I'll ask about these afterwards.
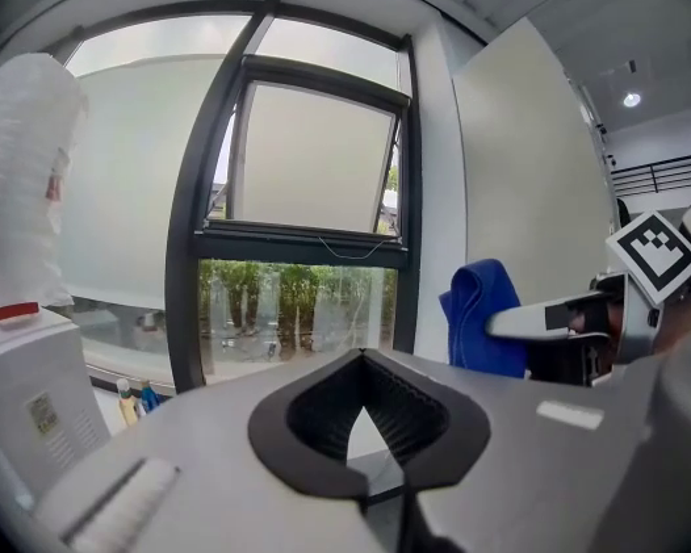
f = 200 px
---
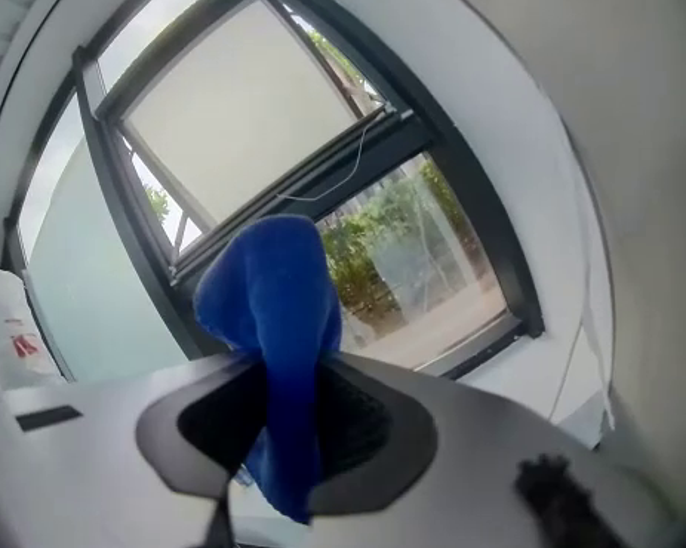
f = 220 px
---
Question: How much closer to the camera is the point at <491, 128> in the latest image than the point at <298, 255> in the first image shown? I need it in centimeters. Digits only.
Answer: 37.9

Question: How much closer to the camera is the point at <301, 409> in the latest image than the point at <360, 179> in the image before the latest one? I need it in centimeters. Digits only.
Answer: 75.1

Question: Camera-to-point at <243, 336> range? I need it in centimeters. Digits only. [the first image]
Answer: 83.6

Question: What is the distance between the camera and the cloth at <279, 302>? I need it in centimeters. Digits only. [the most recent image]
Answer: 9.3

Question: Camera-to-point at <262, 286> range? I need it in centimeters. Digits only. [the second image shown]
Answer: 9.4

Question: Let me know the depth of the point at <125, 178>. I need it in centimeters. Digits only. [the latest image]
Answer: 49.9

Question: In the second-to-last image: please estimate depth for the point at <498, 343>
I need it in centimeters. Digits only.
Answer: 14.6

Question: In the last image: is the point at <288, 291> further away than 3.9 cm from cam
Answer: Yep.

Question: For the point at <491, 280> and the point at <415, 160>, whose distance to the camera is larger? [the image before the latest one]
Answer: point at <415, 160>

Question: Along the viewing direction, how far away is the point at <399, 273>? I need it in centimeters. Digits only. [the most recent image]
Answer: 72.2

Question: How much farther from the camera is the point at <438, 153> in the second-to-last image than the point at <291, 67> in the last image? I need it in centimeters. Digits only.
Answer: 21.0

